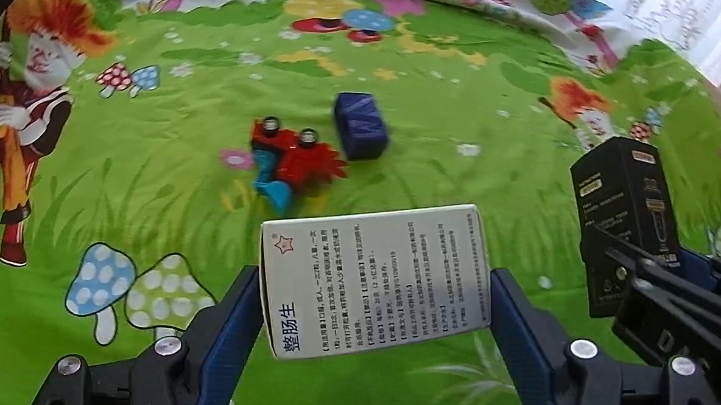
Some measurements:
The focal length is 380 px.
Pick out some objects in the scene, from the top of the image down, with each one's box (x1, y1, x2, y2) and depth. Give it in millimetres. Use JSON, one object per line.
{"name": "dark blue block", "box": [334, 92, 388, 161], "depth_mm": 264}
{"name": "red toy", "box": [251, 117, 346, 191], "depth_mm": 233}

